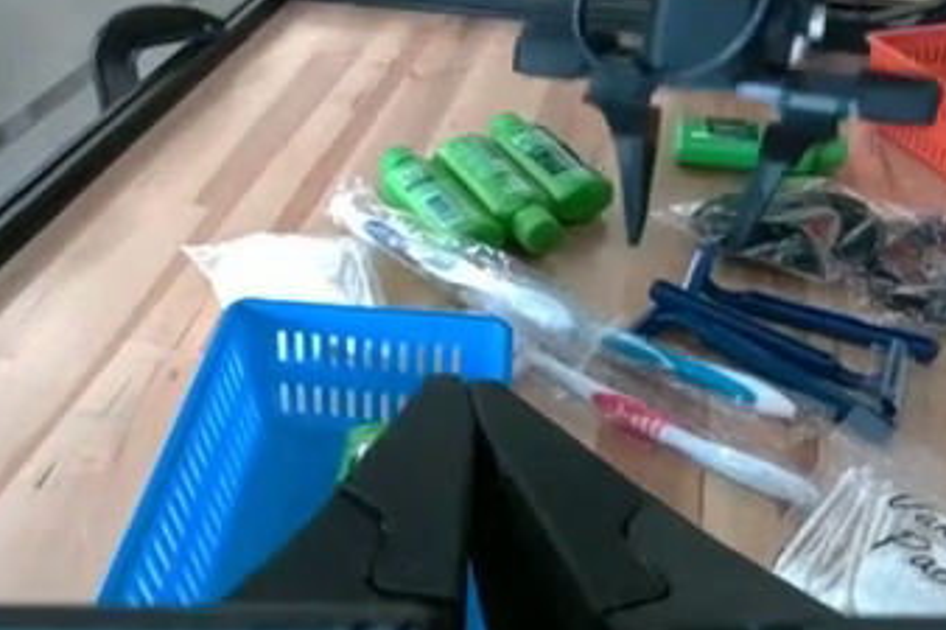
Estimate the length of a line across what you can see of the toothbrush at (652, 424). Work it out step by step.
Actual size: about 12.1 cm
Edges: (536, 369), (816, 502)
Apparent size = sqrt((816 - 536)^2 + (502 - 369)^2) = 310 px
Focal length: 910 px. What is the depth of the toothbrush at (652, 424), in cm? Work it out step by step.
Distance from the camera = focal length * actual size / apparent size = 910 * 12.1 / 310 = 35.5 cm
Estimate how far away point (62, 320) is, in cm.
45.4
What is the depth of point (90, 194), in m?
0.552
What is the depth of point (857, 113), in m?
0.381
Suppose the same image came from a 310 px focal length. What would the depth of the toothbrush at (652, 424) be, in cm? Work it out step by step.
Distance from the camera = focal length * actual size / apparent size = 310 * 12.1 / 310 = 12.1 cm
